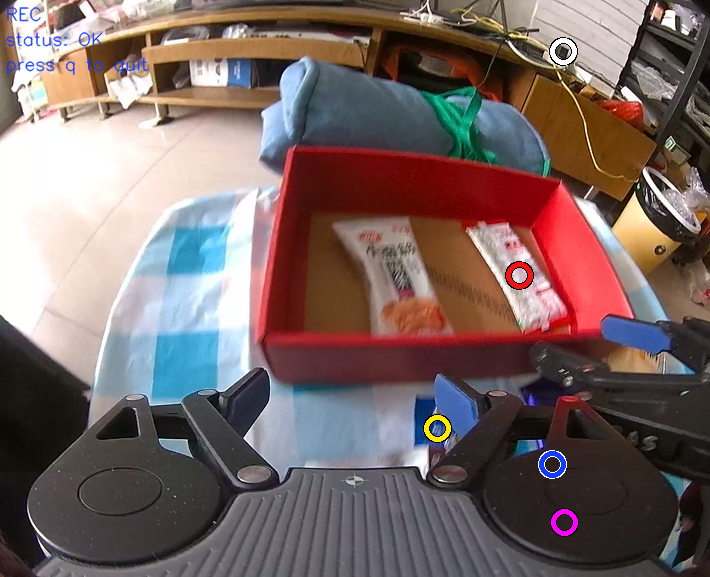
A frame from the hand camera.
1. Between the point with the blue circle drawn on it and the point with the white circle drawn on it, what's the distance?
109.4 cm
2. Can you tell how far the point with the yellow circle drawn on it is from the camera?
20.2 cm
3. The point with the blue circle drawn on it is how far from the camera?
5.6 cm
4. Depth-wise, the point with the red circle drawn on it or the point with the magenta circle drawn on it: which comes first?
the point with the magenta circle drawn on it
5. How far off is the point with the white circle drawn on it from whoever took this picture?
61.1 cm
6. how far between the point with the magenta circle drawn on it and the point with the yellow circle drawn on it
17.0 cm
